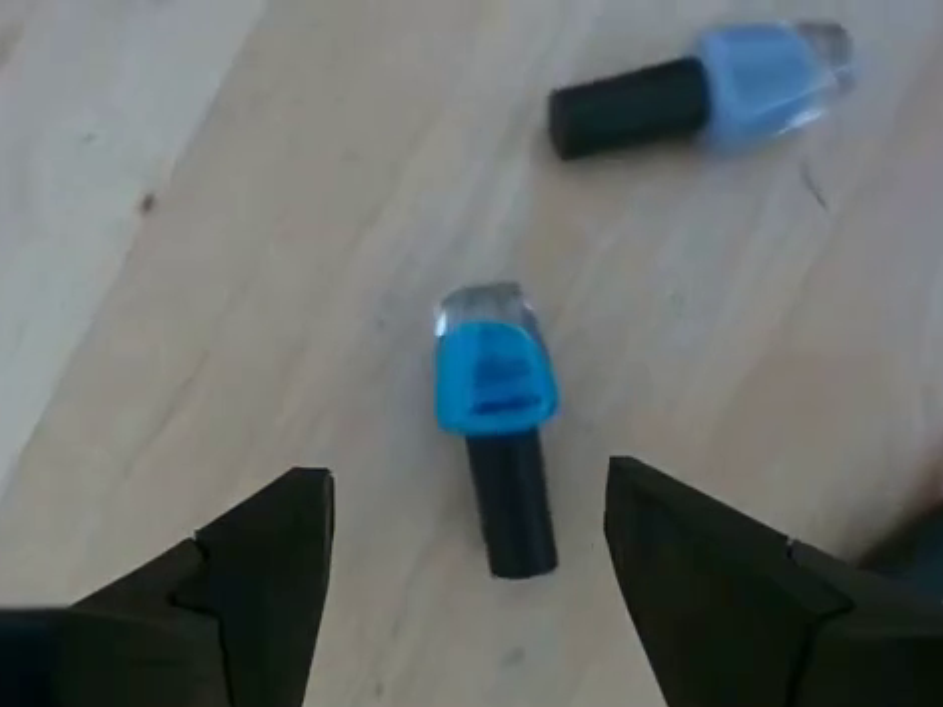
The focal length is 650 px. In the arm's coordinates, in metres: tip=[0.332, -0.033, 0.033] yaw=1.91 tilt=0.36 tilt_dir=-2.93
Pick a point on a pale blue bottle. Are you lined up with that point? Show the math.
Pale blue bottle: pixel (702, 98)
Going straight down, the gripper lands at: (440, 447)
Error right in the image ≈ 0.055 m
Error up in the image ≈ 0.077 m
Image right, in the arm's axes = (cos(yaw), sin(yaw)) = (cos(1.91), sin(1.91)) = (-0.333, 0.943)
Image up, in the arm's axes = (-sin(yaw), cos(yaw)) = (-0.943, -0.333)
Move = error right * image right + error up * image up = 0.055 * (-0.333, 0.943) + 0.077 * (-0.943, -0.333) = (-0.091, 0.026) m
Goal = tip + move = (0.332, -0.033) + (-0.091, 0.026) = (0.241, -0.007) m
Distance to move = sqrt((-0.091)^2 + 0.026^2) = 0.095 m
Lined up (within 0.02 m)? 0.095 >= 0.02, so no
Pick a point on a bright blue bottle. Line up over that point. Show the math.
Bright blue bottle: pixel (496, 406)
Going straight down, the gripper lands at: (440, 447)
Error right in the image ≈ 0.010 m
Error up in the image ≈ 0.011 m
Image right, in the arm's axes = (cos(yaw), sin(yaw)) = (cos(1.91), sin(1.91)) = (-0.333, 0.943)
Image up, in the arm's axes = (-sin(yaw), cos(yaw)) = (-0.943, -0.333)
Move = error right * image right + error up * image up = 0.010 * (-0.333, 0.943) + 0.011 * (-0.943, -0.333) = (-0.014, 0.006) m
Goal = tip + move = (0.332, -0.033) + (-0.014, 0.006) = (0.318, -0.027) m
Distance to move = sqrt((-0.014)^2 + 0.006^2) = 0.015 m
Lined up to begin with (within 0.02 m)? 0.015 < 0.02, so yes
